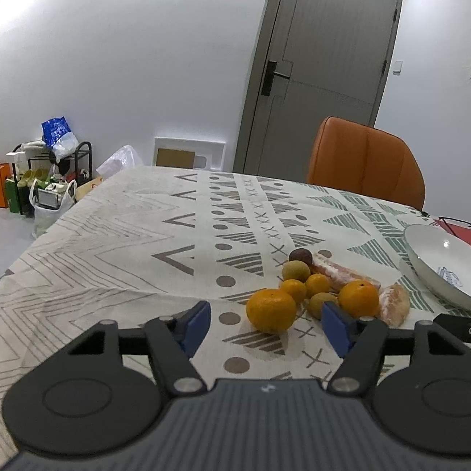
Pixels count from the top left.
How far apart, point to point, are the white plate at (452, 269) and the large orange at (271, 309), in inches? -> It's about 13.5 in.
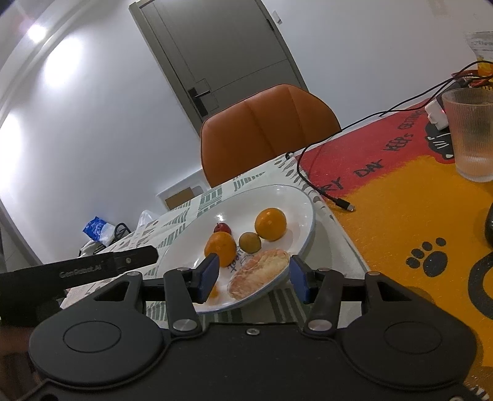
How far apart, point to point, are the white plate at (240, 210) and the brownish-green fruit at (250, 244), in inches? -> It's about 3.3 in.
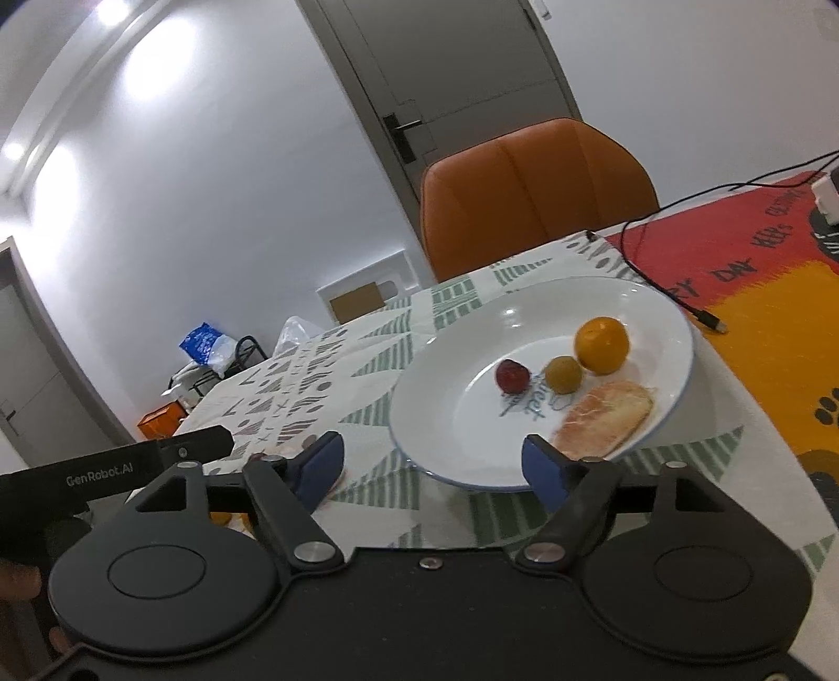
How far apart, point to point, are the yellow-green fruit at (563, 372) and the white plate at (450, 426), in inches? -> It's about 3.4 in.
